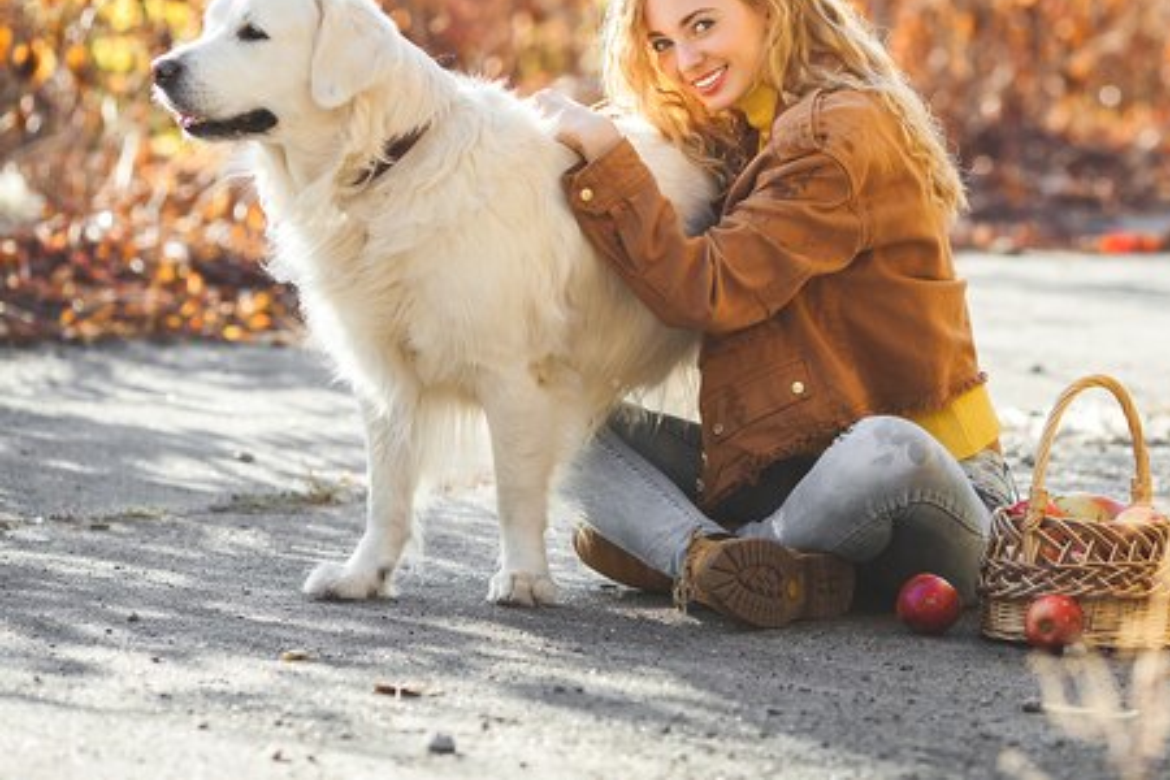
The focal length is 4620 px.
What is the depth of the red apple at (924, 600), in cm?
771.9
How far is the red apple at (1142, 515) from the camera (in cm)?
758.6
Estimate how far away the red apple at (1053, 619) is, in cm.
737.5
